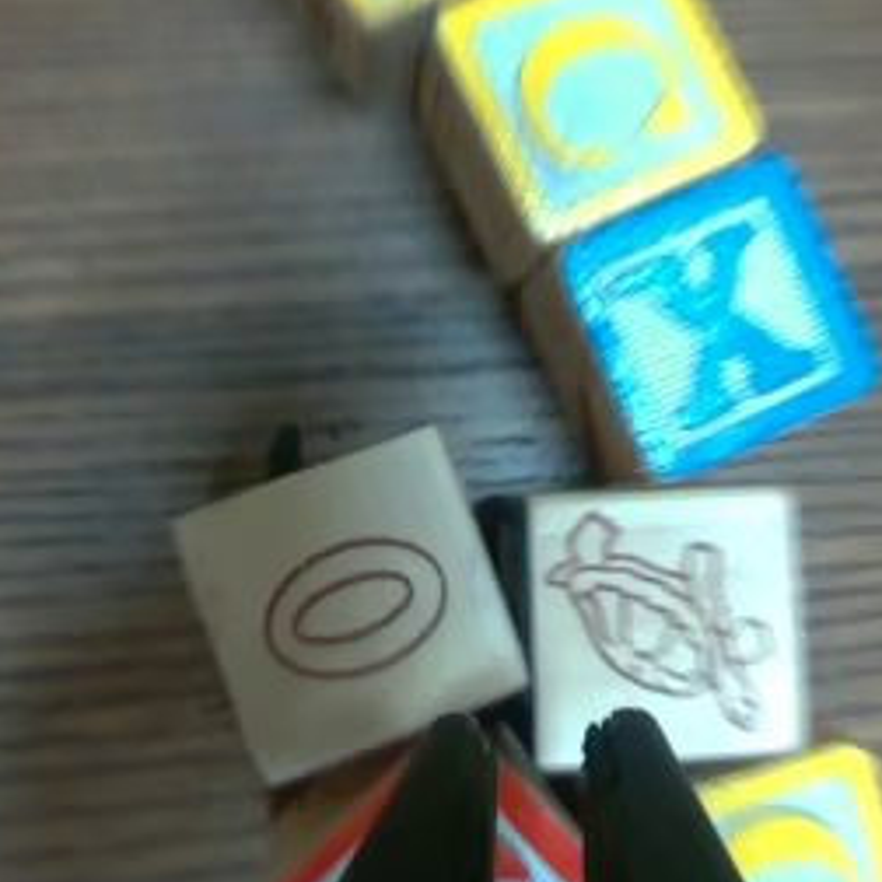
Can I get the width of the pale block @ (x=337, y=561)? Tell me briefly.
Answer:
Just about 3.0 cm.
